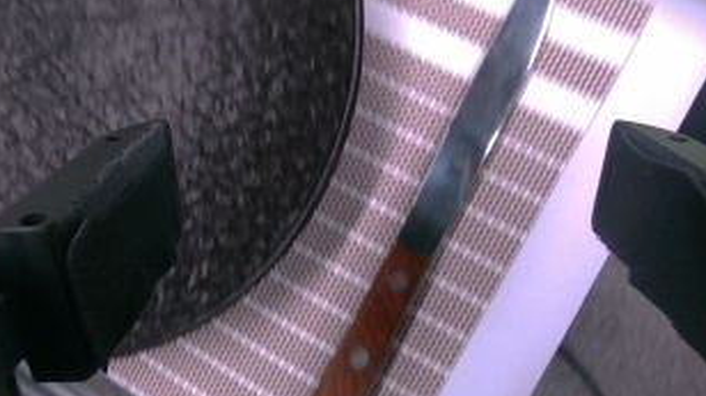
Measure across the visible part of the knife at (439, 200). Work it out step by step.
Real size: about 1.4 cm
Edges: (420, 191), (461, 211)
Size in pixels = sqrt((461 - 420)^2 + (211 - 191)^2) = 46 px
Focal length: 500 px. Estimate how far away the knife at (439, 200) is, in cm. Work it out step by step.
Depth = focal length * real size / size in pixels = 500 * 1.4 / 46 = 15.2 cm
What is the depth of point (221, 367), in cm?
17.3
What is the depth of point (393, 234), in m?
0.16
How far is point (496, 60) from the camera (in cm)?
15.7
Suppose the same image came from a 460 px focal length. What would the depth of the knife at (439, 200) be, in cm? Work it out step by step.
Depth = focal length * real size / size in pixels = 460 * 1.4 / 46 = 14.0 cm
